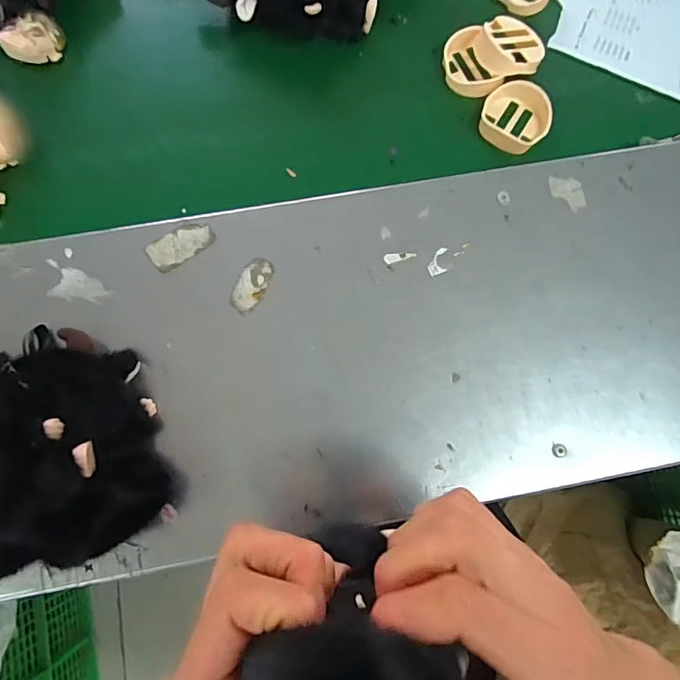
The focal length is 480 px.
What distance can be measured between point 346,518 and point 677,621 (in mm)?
535

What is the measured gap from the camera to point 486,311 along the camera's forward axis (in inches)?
13.63

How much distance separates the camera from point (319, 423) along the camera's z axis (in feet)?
1.081

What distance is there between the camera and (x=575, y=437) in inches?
12.90

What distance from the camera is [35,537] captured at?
254 millimetres

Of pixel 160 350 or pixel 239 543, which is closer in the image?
pixel 239 543

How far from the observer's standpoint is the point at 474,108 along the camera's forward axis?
0.409m

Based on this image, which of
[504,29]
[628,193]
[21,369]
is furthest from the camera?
[504,29]

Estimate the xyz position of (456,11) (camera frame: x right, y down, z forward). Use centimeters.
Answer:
(10.4, -29.4, 43.1)

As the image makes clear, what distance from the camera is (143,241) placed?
35.3cm

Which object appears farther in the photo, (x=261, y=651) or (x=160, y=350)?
(x=160, y=350)

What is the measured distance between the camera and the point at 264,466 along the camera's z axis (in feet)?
1.049

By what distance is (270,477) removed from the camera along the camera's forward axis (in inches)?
12.54

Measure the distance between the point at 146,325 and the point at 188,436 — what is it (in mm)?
84

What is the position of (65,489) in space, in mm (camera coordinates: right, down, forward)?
(-153, 83, 267)

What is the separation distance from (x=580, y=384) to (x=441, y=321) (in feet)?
0.350

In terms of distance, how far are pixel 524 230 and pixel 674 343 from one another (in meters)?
0.133

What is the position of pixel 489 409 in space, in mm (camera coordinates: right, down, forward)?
(104, 49, 331)

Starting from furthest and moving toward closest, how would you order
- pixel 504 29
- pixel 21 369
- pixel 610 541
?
pixel 610 541
pixel 504 29
pixel 21 369

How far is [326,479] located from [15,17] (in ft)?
1.465

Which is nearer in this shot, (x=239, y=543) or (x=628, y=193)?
(x=239, y=543)

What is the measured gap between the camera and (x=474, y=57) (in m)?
0.412

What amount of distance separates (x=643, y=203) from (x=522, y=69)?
0.482ft
